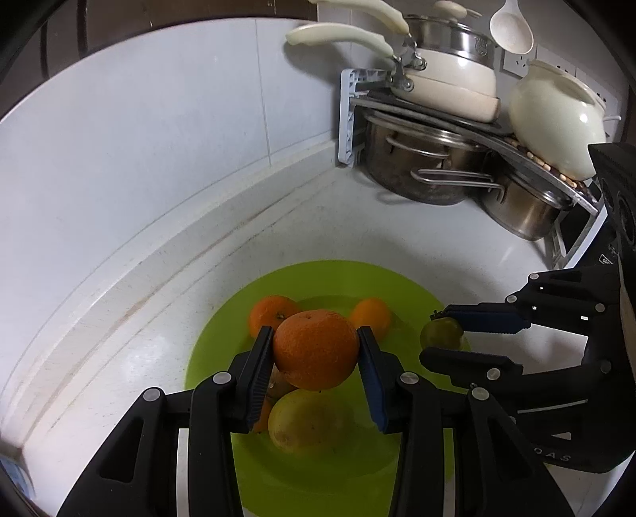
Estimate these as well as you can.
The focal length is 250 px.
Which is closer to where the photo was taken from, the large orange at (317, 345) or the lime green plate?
The large orange.

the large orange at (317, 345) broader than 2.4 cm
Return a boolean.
True

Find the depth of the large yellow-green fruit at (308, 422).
11.0 cm.

